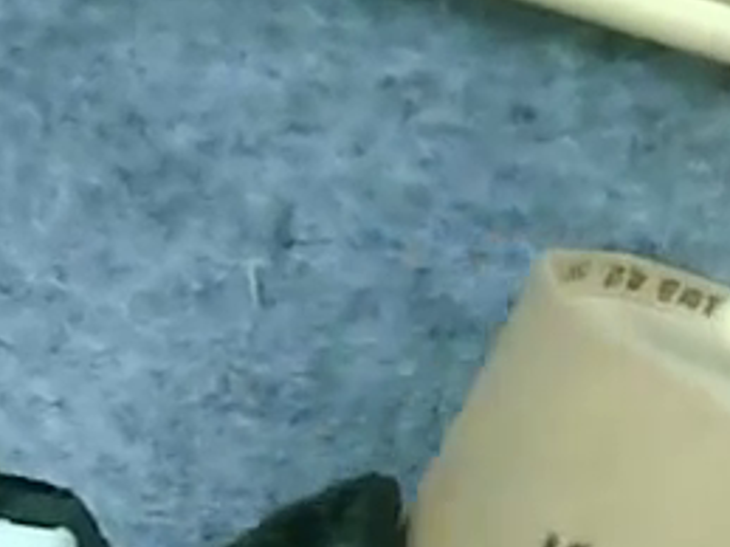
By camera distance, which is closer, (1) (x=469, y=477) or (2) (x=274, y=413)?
(1) (x=469, y=477)

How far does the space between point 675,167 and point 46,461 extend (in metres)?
0.082

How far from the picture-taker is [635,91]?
0.421 ft

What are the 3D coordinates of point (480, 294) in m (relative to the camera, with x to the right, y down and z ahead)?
(0.013, 0.002, 0.139)

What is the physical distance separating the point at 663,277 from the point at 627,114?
0.057 feet

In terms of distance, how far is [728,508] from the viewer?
3.68 inches

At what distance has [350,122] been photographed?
135 mm

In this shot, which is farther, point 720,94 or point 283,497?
point 283,497

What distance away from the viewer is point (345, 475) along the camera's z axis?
0.490ft

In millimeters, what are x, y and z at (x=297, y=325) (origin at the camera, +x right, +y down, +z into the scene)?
(-7, 6, 144)

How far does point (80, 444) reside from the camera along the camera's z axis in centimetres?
15.5

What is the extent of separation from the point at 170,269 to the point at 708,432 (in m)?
0.070

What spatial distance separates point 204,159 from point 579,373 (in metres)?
0.055

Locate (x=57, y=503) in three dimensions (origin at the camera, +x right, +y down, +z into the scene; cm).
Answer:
(-3.6, 2.7, 15.8)

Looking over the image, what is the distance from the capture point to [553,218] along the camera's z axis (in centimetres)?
13.4

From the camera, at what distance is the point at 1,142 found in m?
0.144

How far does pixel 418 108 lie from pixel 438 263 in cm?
1.7

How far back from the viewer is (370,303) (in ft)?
0.465

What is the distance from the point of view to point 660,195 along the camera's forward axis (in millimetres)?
132
